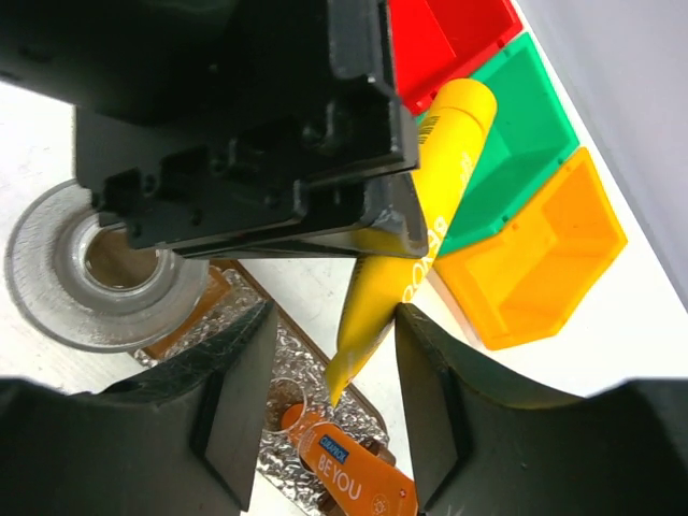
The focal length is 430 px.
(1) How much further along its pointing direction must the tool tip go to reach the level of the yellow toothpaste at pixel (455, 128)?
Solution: 6.7 cm
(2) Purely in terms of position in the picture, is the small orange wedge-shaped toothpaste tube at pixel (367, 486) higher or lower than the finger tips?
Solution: lower
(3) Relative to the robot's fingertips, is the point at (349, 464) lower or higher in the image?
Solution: lower
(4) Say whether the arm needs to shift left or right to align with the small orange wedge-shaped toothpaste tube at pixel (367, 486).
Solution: right
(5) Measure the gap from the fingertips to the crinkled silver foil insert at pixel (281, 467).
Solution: 17.5 cm
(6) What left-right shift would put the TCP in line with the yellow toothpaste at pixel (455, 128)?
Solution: 4.8 cm to the right
